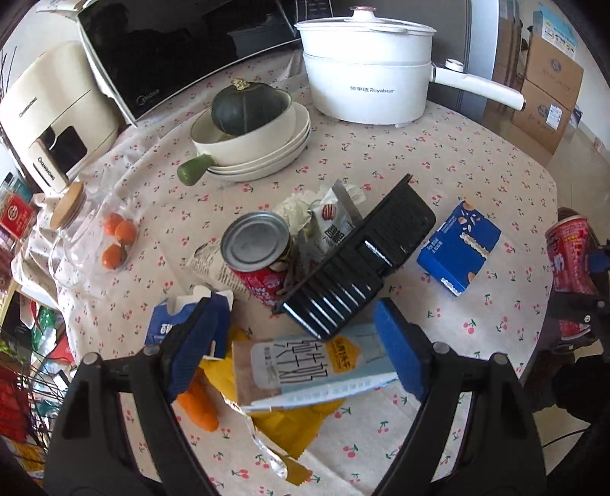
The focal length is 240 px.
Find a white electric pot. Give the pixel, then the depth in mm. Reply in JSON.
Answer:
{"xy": [366, 76], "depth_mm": 257}

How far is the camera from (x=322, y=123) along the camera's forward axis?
368mm

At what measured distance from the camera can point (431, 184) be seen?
0.834 ft

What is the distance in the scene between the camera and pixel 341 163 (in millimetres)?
300

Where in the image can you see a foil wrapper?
(263, 450)

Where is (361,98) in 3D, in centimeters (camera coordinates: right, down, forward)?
(9.9, -20.7, 28.9)

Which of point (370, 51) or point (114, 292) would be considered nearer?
point (370, 51)

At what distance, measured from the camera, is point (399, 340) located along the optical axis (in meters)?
0.08

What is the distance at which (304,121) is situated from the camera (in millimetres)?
291

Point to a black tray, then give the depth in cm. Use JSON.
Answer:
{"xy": [362, 267], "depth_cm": 11.6}

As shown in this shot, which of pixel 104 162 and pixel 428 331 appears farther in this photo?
pixel 104 162

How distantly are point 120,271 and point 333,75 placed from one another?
429 millimetres

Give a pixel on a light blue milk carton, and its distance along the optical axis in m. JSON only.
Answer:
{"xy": [317, 366], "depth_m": 0.133}

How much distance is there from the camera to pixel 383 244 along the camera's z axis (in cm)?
11.8

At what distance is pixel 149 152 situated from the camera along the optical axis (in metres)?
0.34

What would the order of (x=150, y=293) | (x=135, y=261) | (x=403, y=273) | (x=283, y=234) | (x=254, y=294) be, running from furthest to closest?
(x=135, y=261)
(x=150, y=293)
(x=403, y=273)
(x=254, y=294)
(x=283, y=234)

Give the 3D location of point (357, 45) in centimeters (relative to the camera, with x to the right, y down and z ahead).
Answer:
(8.3, -25.5, 22.1)

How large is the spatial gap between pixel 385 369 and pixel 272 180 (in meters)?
0.25

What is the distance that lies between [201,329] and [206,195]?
256 mm

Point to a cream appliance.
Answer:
(53, 115)

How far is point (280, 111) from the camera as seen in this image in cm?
27.9

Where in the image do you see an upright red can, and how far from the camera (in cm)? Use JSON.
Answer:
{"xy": [259, 252], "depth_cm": 15.7}
